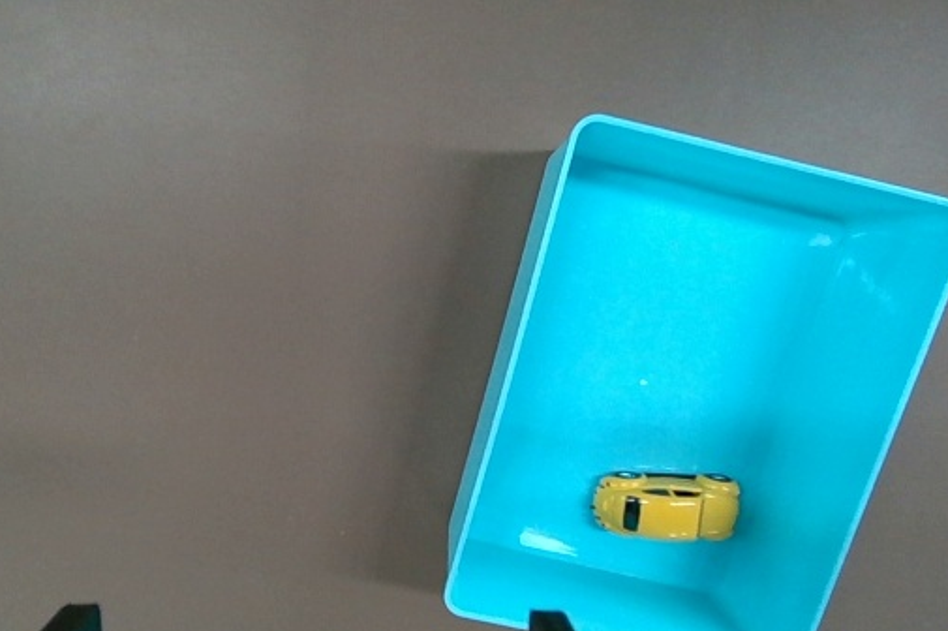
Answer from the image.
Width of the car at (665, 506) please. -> 4.5 cm
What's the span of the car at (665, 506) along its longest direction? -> 10.2 cm
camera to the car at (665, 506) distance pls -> 51.4 cm
